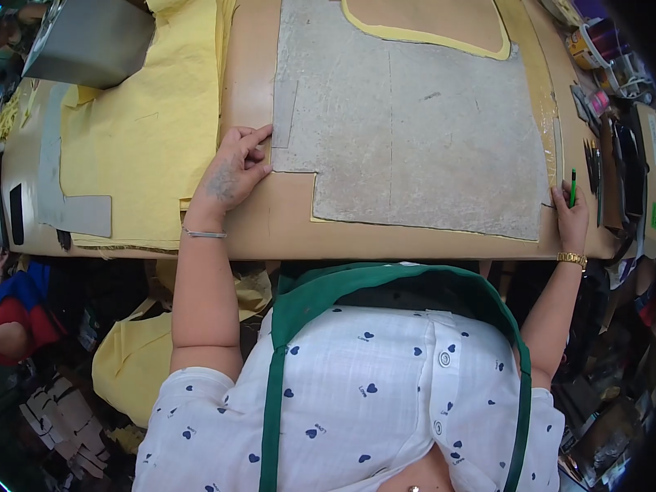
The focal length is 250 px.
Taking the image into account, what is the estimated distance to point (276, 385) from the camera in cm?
14.6

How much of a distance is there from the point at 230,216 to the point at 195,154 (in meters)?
0.102

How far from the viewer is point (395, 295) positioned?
247mm

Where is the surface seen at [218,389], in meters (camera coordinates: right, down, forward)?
(-0.093, 0.127, 0.181)

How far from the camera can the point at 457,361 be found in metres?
0.158

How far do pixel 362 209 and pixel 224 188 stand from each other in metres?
0.165

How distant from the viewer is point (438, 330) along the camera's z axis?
0.179m

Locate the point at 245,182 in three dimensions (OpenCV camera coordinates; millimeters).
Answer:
(-92, -72, 267)

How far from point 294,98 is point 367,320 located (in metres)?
0.276

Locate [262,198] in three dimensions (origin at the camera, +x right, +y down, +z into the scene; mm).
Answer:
(-86, -62, 321)

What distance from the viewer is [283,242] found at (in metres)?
0.329

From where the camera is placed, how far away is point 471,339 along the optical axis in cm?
17.3

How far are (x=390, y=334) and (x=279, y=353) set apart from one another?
0.276 feet

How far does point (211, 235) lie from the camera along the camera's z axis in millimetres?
254

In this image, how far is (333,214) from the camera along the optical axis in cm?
31.3

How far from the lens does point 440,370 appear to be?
152mm
